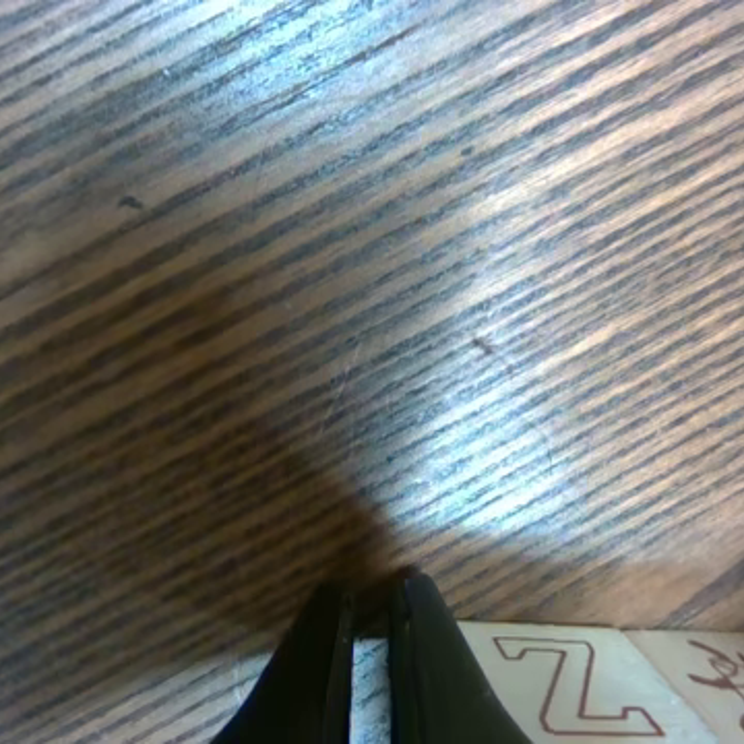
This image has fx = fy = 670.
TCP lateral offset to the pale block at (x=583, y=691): right 1.2 inches
